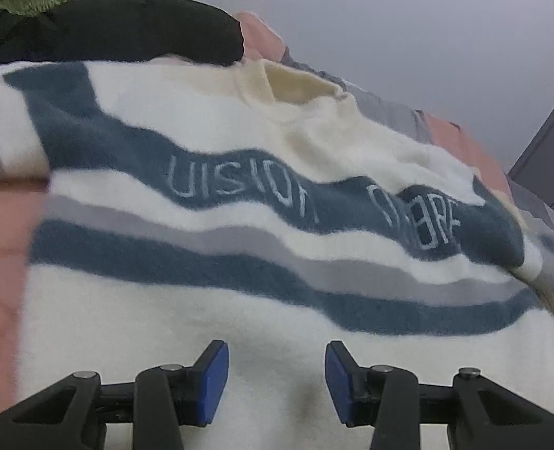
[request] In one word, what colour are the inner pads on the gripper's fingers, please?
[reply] Blue
[request] Is the surface at x=269, y=194 at a shallower depth than the point @ x=411, y=16? True or false?
[reply] true
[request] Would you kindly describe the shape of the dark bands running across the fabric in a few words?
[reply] Long, wavy stripes
[request] What's the z-distance of the surface at x=275, y=324 from the camera? Give it in centimetres.
[reply] 18.6 cm
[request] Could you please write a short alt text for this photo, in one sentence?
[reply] A striped fleecy garment with lettering across it lies spread out in front of a robot gripper.
[request] What distance is the surface at x=384, y=69 from the camera at? Give it in centimetres.
[reply] 158.4 cm
